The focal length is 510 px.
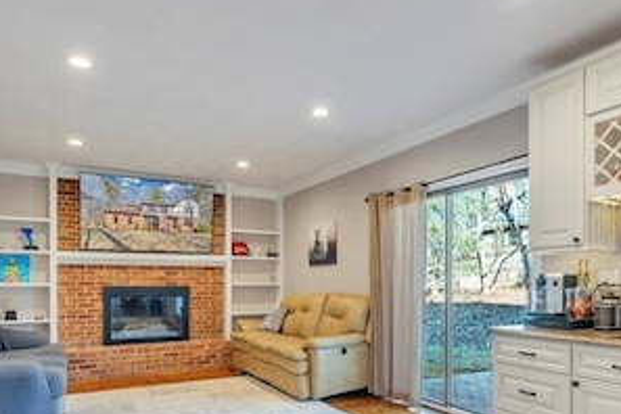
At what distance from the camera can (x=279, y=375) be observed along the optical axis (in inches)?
199

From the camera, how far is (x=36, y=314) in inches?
234

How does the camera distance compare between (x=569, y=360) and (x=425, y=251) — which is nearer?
(x=569, y=360)

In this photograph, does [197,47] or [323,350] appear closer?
[197,47]

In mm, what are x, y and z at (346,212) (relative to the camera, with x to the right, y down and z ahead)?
(425, 117, 5811)

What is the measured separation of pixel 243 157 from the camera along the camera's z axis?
5.77m

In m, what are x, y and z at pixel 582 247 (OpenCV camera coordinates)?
(1.55, 0.25, 2.80)

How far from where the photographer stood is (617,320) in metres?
2.65

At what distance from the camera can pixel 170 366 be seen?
246 inches

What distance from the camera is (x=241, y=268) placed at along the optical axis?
717 centimetres

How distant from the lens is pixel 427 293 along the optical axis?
4.64 m

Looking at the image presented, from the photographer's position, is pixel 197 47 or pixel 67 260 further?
pixel 67 260

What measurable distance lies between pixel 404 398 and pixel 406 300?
93 centimetres

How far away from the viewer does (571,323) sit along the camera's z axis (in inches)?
107

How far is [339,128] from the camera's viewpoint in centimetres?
472

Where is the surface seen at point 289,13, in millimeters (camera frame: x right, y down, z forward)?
(-95, -955, 2809)

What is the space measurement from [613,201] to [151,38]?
276 cm

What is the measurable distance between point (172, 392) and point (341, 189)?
291cm

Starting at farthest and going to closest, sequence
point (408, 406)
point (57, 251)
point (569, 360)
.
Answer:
point (57, 251)
point (408, 406)
point (569, 360)

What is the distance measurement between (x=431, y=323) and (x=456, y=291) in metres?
0.40

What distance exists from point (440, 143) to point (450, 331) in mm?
1666

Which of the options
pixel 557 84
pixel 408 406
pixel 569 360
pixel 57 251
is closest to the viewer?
pixel 569 360

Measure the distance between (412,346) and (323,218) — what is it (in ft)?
7.45
